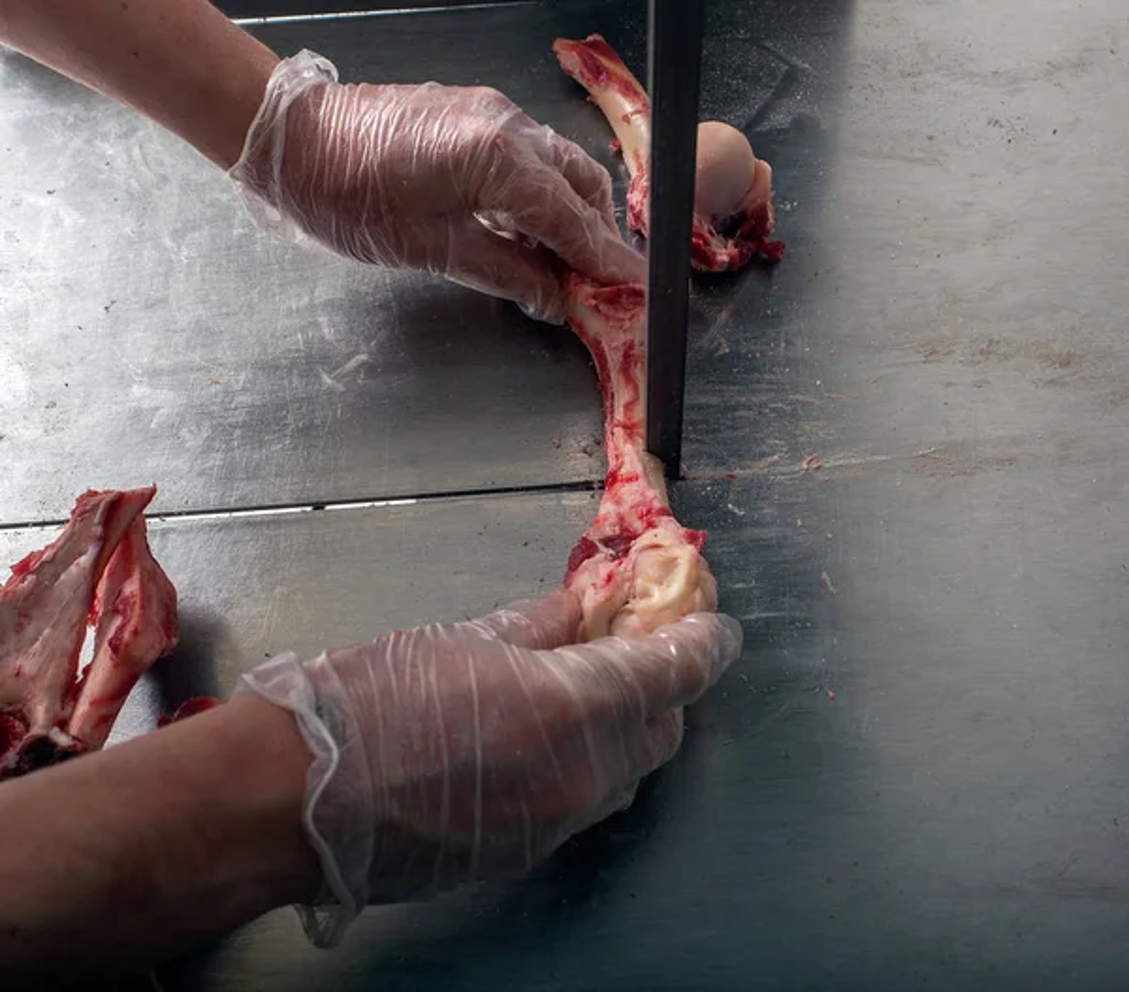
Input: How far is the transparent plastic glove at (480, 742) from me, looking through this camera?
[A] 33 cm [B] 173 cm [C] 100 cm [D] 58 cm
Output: [D]
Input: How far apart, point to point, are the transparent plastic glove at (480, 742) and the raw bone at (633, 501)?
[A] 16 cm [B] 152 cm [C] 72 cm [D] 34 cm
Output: [A]
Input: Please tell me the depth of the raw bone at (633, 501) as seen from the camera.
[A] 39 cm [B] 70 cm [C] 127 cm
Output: [B]
